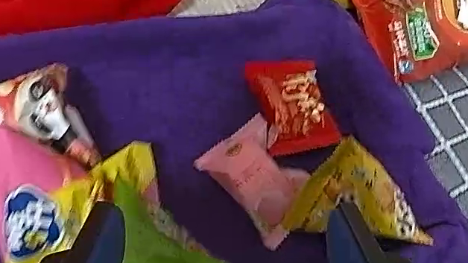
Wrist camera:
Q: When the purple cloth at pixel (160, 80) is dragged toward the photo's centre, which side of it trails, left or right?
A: left
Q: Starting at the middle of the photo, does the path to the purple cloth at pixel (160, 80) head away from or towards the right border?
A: away from
